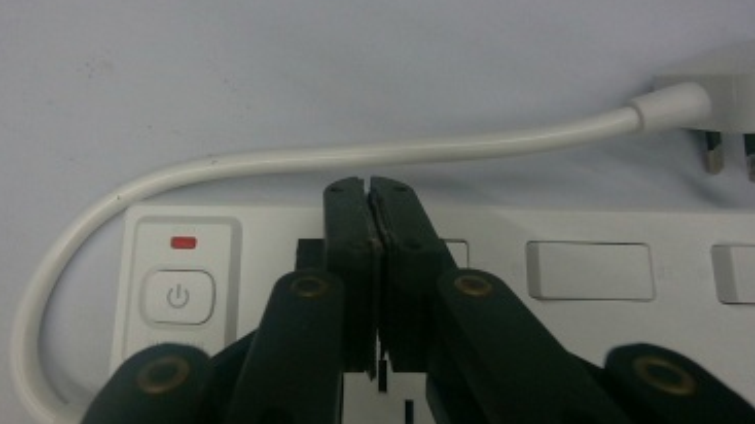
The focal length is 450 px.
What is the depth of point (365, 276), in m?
0.075
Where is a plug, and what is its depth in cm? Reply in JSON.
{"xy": [725, 71], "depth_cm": 10.9}
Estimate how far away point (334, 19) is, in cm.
15.0
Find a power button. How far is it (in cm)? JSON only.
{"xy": [180, 289], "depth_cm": 10.9}
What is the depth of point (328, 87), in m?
0.145
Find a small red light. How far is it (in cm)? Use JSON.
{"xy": [180, 241], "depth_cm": 11.2}
